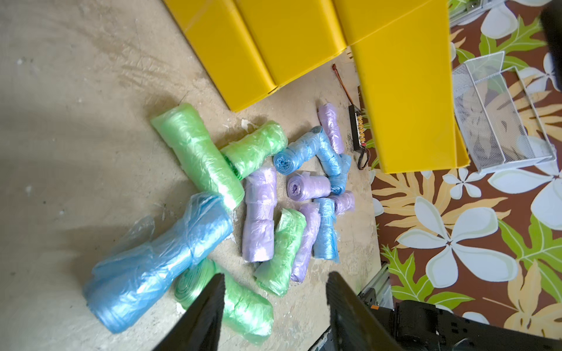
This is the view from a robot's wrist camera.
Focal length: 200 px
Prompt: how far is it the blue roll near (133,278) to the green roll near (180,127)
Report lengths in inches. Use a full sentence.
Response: A string stretched from the blue roll near (133,278) to the green roll near (180,127) would measure 4 inches.

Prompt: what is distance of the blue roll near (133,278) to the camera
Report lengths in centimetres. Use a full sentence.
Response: Along the camera's viewing axis, the blue roll near (133,278) is 13 centimetres out.

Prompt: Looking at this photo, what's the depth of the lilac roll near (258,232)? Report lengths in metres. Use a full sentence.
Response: Relative to the camera, the lilac roll near (258,232) sits at a depth of 0.22 metres.

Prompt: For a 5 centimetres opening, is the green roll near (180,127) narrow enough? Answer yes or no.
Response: yes

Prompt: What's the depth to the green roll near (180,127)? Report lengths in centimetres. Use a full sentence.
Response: Looking through the camera, the green roll near (180,127) is about 17 centimetres away.

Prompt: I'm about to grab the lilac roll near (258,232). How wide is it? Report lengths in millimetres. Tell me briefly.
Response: Edge to edge, the lilac roll near (258,232) spans 32 millimetres.

